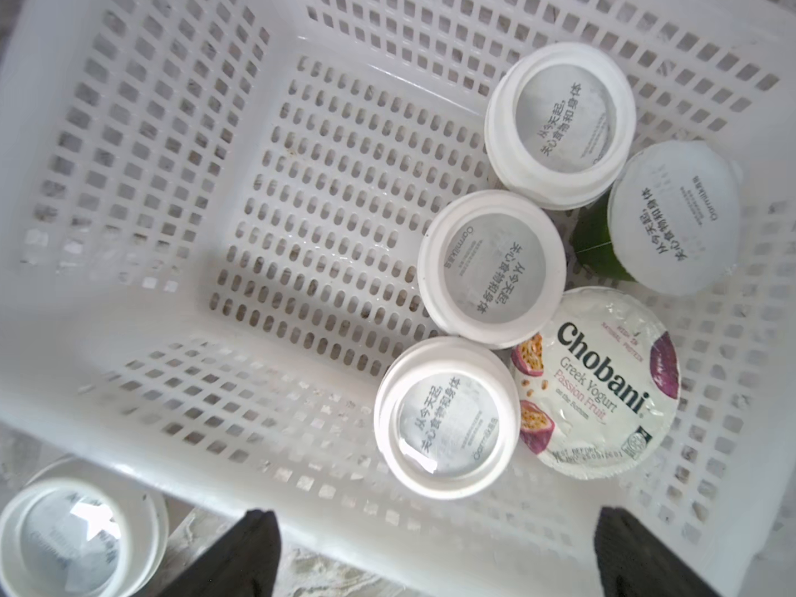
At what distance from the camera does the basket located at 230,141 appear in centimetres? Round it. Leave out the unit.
23
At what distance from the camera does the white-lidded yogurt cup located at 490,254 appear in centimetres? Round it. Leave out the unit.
18
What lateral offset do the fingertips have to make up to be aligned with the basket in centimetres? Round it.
left: 13
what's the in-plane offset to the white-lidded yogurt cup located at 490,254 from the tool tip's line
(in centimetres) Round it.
right: 2, then up: 3
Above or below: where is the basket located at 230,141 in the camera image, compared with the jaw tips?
above
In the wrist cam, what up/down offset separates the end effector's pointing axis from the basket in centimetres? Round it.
up: 7
